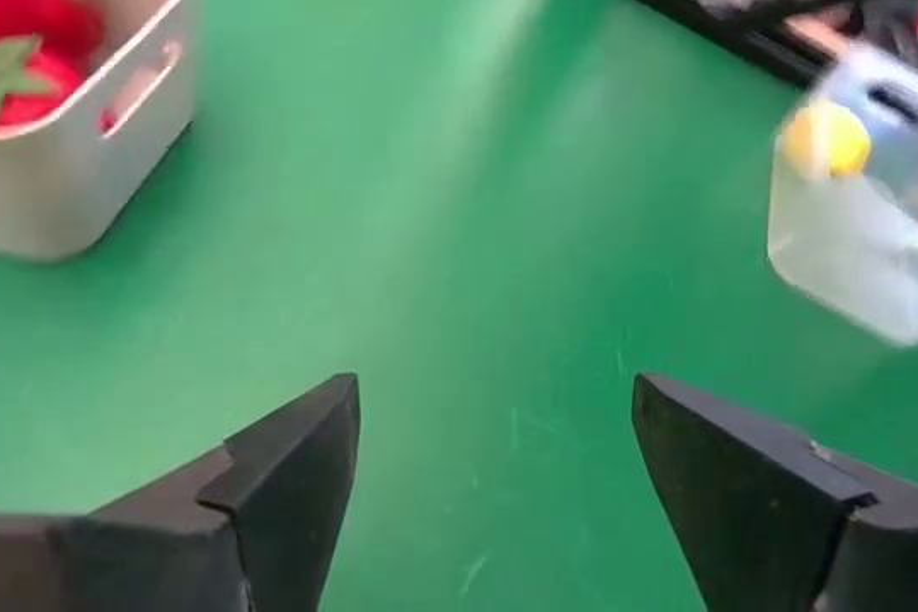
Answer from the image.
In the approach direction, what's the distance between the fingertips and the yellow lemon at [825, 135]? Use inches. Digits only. 12.3
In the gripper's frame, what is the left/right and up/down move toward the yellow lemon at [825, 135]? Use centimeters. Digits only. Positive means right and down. [25.9, -4.0]
